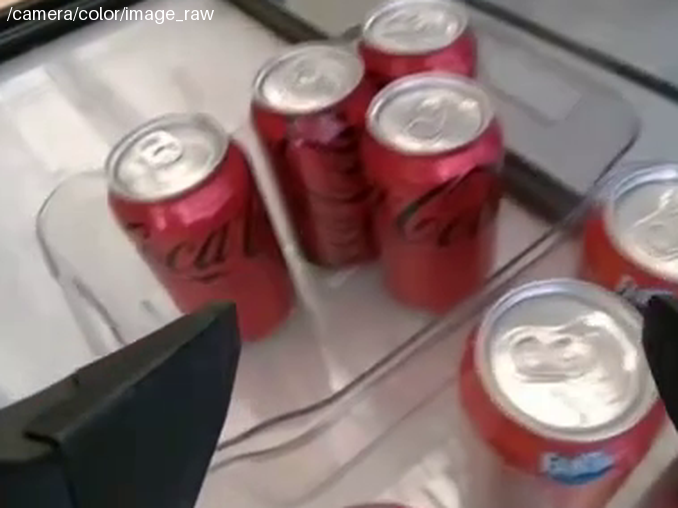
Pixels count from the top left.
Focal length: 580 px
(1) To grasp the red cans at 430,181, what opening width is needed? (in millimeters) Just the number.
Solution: 55
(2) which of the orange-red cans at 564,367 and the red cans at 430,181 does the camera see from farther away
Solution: red cans
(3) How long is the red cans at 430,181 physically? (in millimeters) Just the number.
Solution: 123
